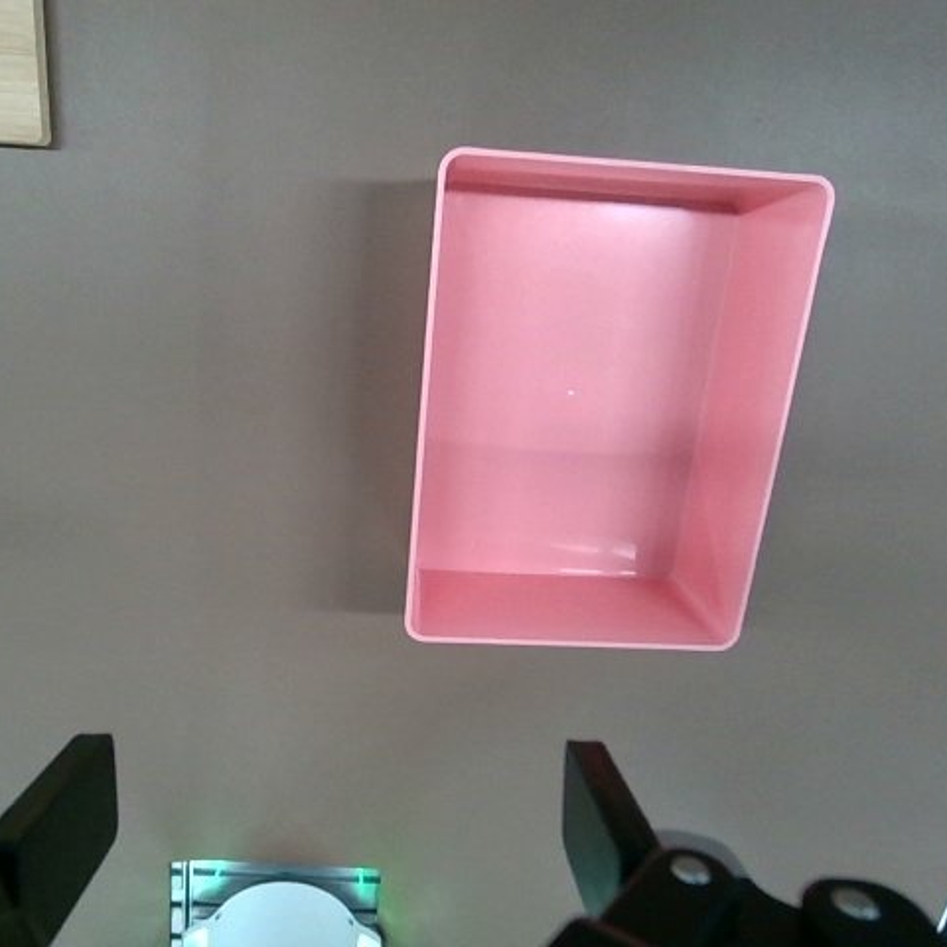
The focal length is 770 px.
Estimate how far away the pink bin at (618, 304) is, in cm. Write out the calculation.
Actual size ~ 25.0 cm
Edge pixels: (423, 392), (783, 421)
Size in the image = sqrt((783 - 423)**2 + (421 - 392)**2) = 361 px
Depth = focal length * actual size / size in the image = 770 * 25.0 / 361 = 53.3 cm
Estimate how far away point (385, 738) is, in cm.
67.3
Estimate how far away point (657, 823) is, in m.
0.713
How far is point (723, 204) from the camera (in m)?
0.549
